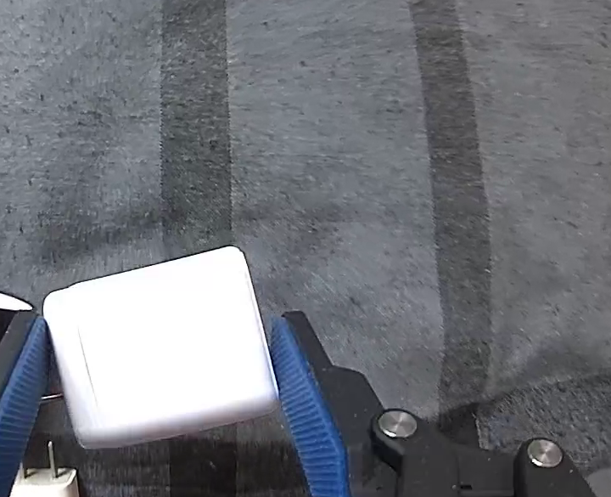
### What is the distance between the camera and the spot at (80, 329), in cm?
11 cm

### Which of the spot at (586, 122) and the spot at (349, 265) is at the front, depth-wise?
the spot at (349, 265)

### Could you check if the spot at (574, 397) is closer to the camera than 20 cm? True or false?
false

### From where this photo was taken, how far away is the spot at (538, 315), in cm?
24 cm

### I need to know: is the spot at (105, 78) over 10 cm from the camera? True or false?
true

